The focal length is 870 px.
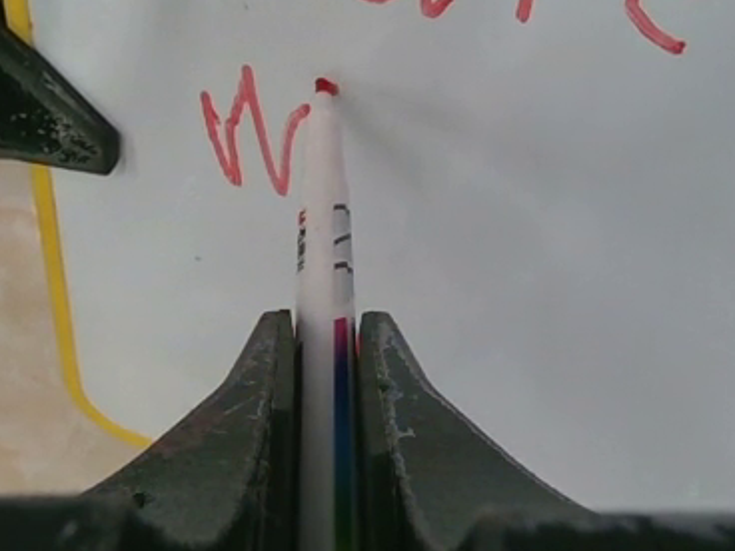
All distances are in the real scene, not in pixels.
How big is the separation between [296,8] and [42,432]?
0.760ft

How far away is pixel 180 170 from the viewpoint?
223 millimetres

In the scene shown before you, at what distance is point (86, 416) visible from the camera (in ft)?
1.13

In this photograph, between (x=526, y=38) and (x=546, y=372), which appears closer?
(x=526, y=38)

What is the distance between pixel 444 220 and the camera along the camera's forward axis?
0.686 ft

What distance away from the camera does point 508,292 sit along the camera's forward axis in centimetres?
21.9

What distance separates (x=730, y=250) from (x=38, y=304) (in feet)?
0.87

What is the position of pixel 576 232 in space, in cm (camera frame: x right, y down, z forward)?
(4.8, -1.0, 20.0)

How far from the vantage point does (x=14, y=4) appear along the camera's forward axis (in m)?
0.20

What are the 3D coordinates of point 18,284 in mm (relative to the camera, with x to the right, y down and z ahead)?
(-141, 3, 348)

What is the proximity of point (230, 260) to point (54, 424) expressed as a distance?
0.15 meters

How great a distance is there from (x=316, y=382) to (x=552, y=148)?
0.322 ft

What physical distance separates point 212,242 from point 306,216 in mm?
78

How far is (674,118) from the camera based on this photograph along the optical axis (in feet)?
0.57

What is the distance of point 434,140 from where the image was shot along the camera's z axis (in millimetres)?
194

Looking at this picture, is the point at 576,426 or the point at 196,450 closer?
the point at 196,450

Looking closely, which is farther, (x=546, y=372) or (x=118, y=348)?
(x=118, y=348)

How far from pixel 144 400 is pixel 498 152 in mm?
167

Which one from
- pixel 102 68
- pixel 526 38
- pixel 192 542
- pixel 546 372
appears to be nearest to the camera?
pixel 192 542

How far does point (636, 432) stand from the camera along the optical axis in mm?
239

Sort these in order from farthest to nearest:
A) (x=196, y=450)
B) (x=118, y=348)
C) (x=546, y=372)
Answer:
(x=118, y=348) → (x=546, y=372) → (x=196, y=450)

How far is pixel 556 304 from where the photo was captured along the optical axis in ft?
0.71

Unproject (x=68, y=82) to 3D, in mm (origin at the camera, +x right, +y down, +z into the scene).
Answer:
(-75, -49, 214)
